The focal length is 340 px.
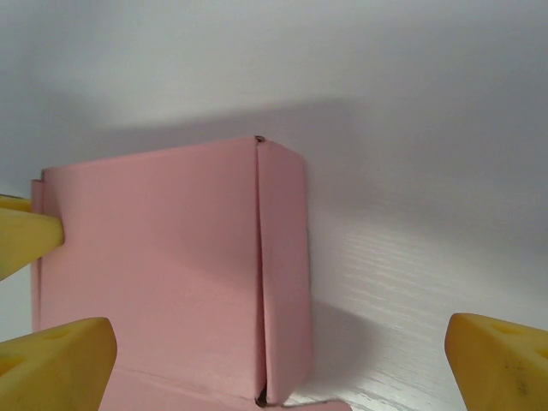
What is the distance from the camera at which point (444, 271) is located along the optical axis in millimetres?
134

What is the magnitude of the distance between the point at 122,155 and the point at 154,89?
0.046 meters

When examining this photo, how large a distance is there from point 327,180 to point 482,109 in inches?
2.66

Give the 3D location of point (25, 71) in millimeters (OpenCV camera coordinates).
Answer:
(-193, -103, 254)

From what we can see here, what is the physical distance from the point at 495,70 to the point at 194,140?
144 mm

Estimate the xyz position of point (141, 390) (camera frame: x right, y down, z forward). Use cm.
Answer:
(-6.0, 8.2, 14.8)

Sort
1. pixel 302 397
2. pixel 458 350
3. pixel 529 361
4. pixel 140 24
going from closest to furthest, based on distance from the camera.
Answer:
pixel 529 361, pixel 458 350, pixel 302 397, pixel 140 24

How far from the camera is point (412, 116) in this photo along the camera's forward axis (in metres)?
0.140

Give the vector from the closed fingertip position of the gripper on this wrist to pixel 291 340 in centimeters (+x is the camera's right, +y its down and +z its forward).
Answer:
(0.5, 1.9, 4.2)

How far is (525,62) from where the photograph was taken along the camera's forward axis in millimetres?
124

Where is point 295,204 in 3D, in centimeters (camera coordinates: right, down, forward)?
(0.9, 0.0, 14.8)

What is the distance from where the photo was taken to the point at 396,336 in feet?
0.462

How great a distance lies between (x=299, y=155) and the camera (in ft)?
0.503

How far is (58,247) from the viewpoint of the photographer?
0.565ft

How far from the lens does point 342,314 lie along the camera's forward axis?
5.92 inches

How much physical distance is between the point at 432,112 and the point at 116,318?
0.547 ft

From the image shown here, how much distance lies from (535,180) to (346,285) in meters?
0.083

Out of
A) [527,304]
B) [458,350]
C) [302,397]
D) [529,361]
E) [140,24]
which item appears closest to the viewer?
[529,361]

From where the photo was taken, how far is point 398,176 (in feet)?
0.466

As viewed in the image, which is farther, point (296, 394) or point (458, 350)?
point (296, 394)

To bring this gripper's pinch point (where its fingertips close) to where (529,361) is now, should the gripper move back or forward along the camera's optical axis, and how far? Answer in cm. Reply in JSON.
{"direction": "back", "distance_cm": 2.8}

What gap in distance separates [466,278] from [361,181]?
5.7 centimetres

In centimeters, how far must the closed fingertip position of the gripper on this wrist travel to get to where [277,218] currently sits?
4.8

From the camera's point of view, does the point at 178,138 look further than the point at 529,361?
Yes

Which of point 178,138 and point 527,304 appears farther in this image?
point 178,138

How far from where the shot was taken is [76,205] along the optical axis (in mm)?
167

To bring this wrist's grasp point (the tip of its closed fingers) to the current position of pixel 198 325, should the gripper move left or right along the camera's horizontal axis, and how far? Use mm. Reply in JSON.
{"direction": "left", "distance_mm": 32}
